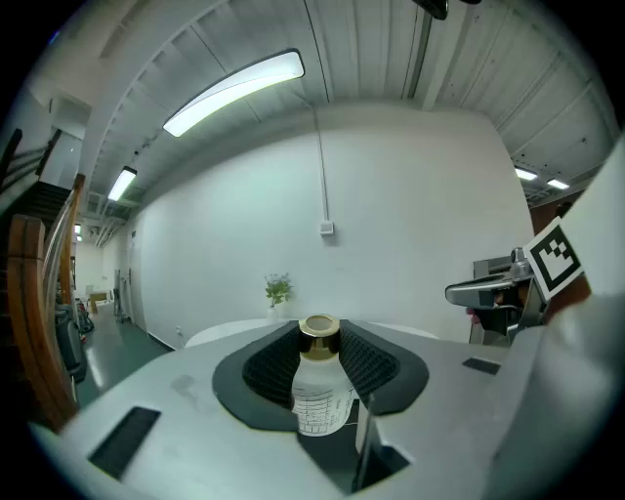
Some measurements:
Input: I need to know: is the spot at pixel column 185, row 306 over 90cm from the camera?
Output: Yes
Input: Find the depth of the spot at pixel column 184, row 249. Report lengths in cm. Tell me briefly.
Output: That's 122.8cm.
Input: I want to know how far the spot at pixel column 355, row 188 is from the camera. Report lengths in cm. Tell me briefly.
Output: About 92.2cm.
